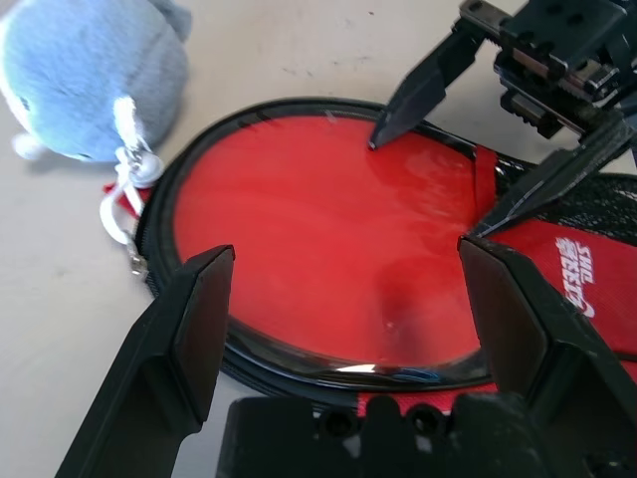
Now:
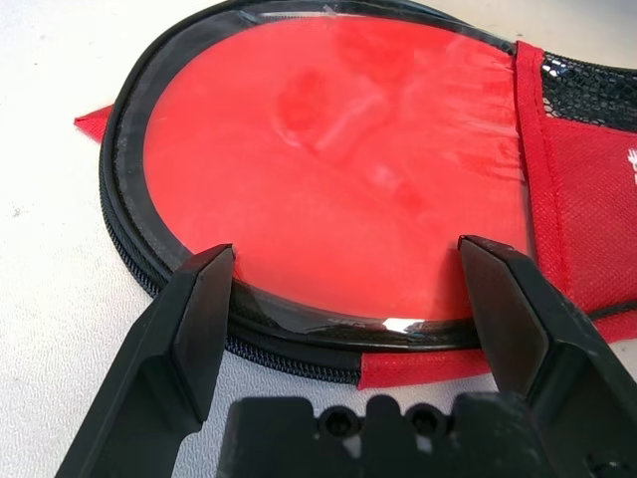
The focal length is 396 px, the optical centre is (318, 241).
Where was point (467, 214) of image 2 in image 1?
[443, 298]
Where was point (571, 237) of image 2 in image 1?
hidden
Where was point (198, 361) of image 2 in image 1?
on the gripper
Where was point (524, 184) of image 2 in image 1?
hidden
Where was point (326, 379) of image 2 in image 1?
hidden
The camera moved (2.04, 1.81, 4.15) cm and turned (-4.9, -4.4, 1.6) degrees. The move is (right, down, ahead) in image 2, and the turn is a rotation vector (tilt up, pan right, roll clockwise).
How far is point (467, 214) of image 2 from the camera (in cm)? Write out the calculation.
Match in image 1: (443, 298)
Lens distortion: small
Corrected for the turn = (443, 298) rotated by (4.9, 4.4, -1.6) degrees = (477, 261)
Disparity in y = 261 - 214 = 47 px
Pixels from centre = 261 - 241 = 20 px
Depth = (focal length * move down - pixels from centre * move ahead) / disparity = (396 * 1.81 - 20 * 4.15) / 47 = (716.76 - 83) / 47 = 633.76 / 47 = 13.5 cm
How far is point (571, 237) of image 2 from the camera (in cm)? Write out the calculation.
Match in image 1: hidden, so can't triangulate
Depth by eye ≈ 12.7 cm
